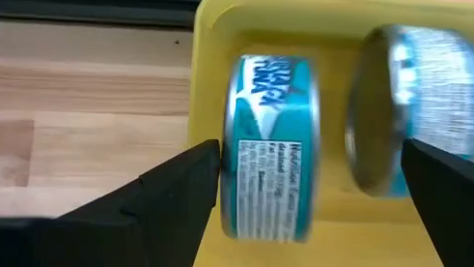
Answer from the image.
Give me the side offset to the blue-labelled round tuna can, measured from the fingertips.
16 mm left.
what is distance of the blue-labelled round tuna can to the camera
About 109 mm.
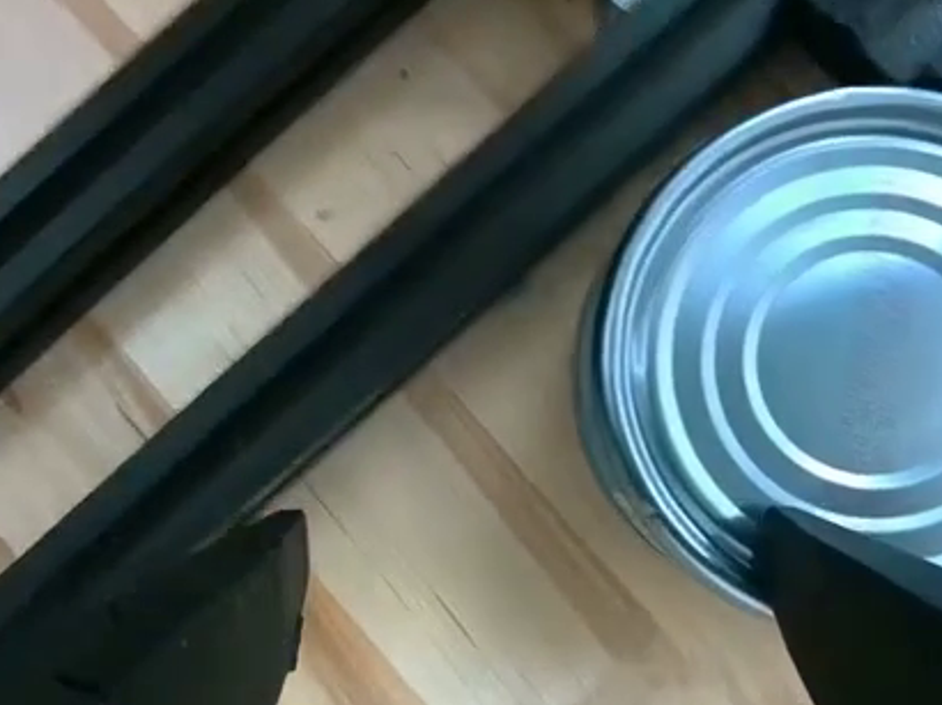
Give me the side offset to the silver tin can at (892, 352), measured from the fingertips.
48 mm right.
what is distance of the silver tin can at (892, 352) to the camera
About 103 mm.
